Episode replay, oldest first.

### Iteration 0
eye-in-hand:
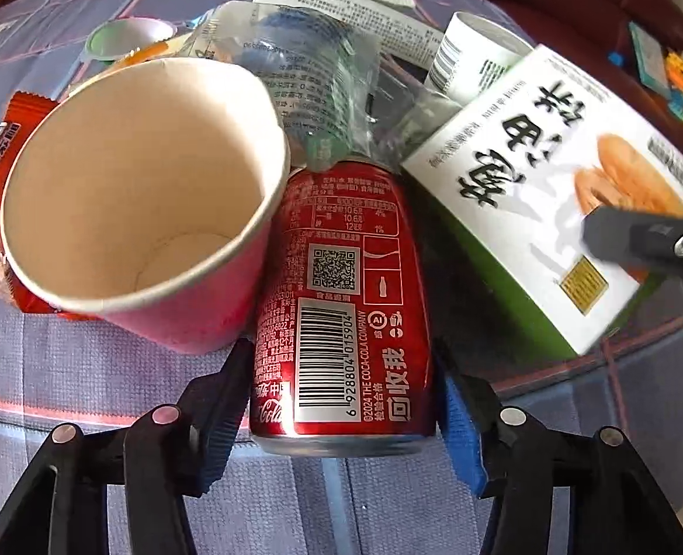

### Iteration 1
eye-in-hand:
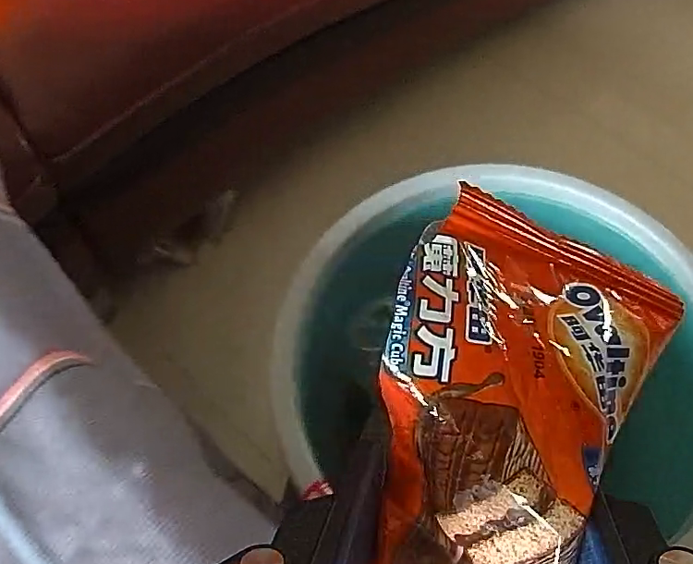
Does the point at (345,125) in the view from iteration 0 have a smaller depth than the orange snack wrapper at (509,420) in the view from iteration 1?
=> No
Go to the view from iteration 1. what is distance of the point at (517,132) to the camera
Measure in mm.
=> 904
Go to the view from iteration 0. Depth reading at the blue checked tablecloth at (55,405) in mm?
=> 105
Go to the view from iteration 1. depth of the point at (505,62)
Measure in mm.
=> 1006
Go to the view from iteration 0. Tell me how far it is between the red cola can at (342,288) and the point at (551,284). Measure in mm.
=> 71
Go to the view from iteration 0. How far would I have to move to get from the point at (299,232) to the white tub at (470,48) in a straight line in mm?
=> 119
